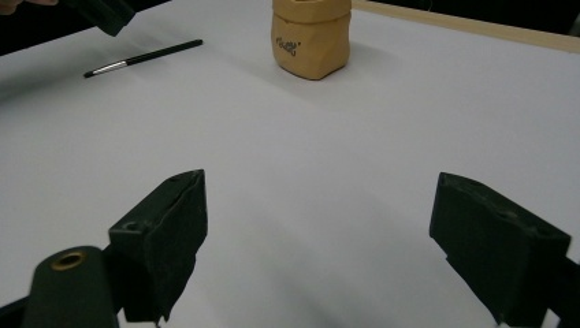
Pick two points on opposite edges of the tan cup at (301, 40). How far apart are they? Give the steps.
True size: about 8.0 cm
Opposite edges: (271, 40), (349, 40)
Size in the image = 349 - 271 = 78 px
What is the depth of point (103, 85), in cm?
35.5
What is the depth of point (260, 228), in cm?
18.9
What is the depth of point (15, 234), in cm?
20.8
